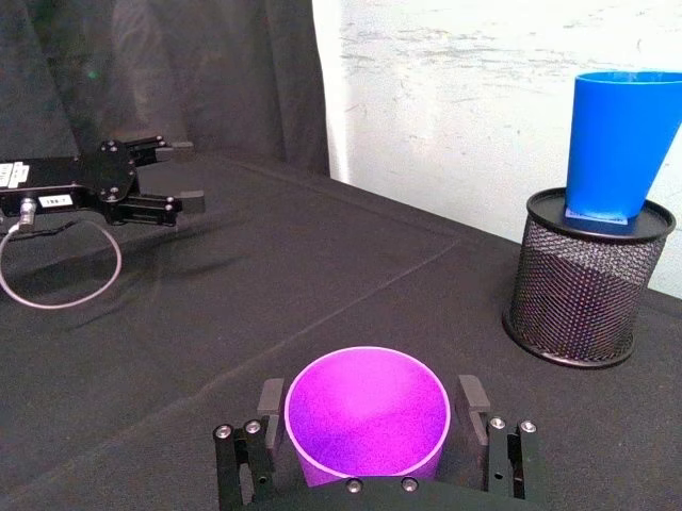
larger camera distance the blue cup at <619, 144> or the purple cup at <366, 415>: blue cup
the spot at pixel <568, 128> camera depth (centimeters): 61
deeper of the spot at pixel <591, 313> and the spot at pixel <196, 236>: spot at pixel <196, 236>
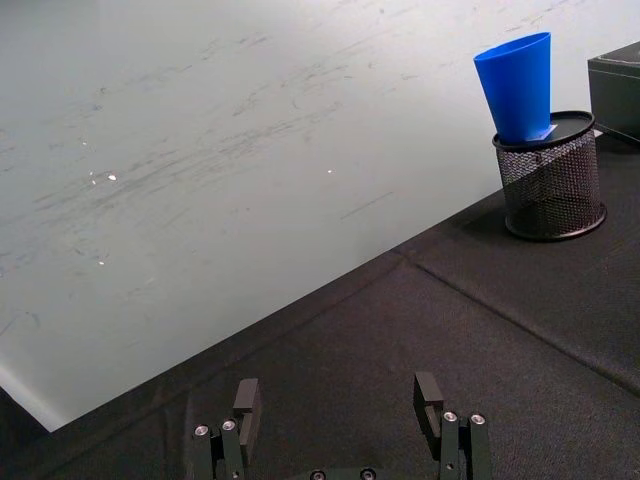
larger camera distance the blue cup at <517, 85> or the spot at pixel <49, 408>: spot at pixel <49, 408>
the spot at pixel <418, 56> camera depth (centimeters): 68
deeper of the spot at pixel <314, 434> and the spot at pixel <305, 126>: spot at pixel <305, 126>
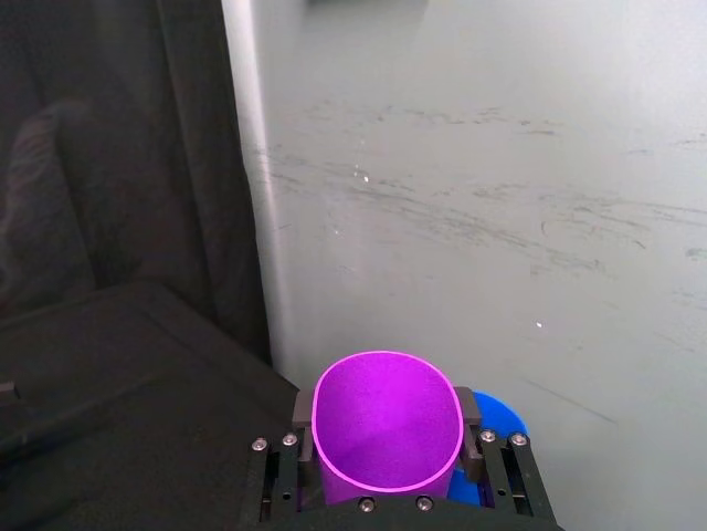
larger camera distance the blue cup at <499, 420> or the spot at pixel <137, 129>: spot at pixel <137, 129>
the spot at pixel <49, 444> camera depth (centimeters): 44
deeper of the spot at pixel <285, 368> and the spot at pixel <361, 295>: spot at pixel <285, 368>
